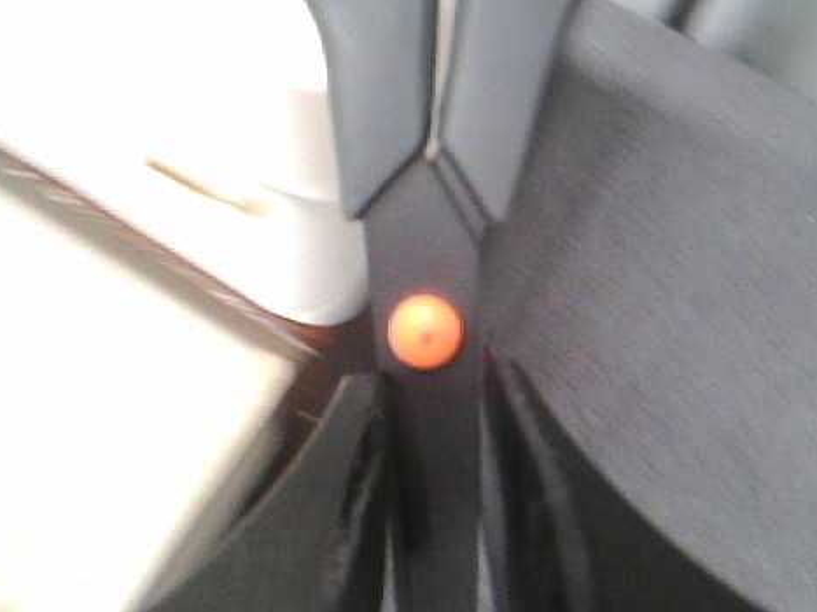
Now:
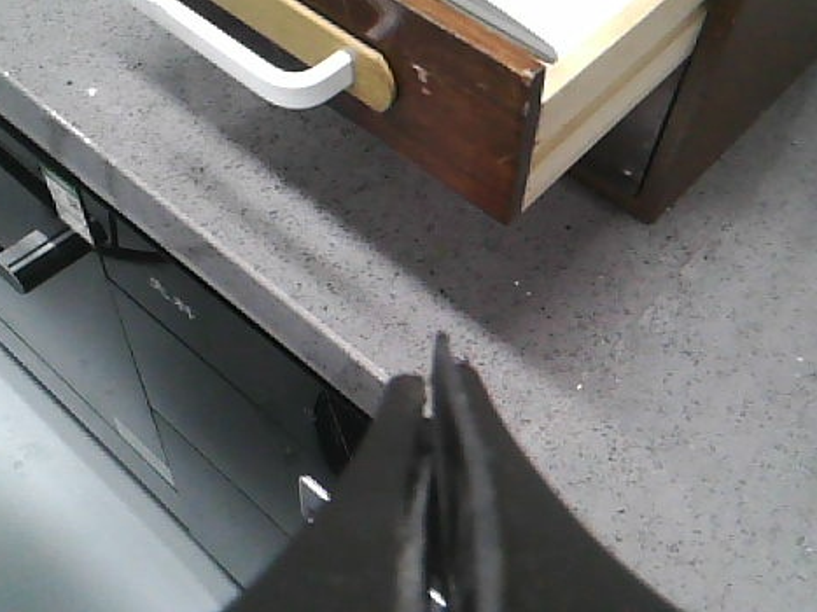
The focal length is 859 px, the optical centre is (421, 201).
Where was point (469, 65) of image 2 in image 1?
out of view
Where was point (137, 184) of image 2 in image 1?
out of view
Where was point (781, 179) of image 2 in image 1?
hidden
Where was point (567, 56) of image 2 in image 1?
out of view
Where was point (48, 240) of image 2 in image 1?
out of view
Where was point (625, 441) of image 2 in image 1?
out of view
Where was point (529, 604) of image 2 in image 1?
on the gripper
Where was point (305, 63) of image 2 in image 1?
out of view
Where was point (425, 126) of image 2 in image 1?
out of view
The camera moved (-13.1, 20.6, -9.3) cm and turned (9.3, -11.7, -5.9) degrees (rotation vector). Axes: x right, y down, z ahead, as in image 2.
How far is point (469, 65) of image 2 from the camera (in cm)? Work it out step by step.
In image 1: out of view, so can't triangulate
Estimated depth: about 29.2 cm
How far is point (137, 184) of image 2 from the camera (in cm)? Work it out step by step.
In image 1: out of view, so can't triangulate
Estimated depth: about 48.5 cm
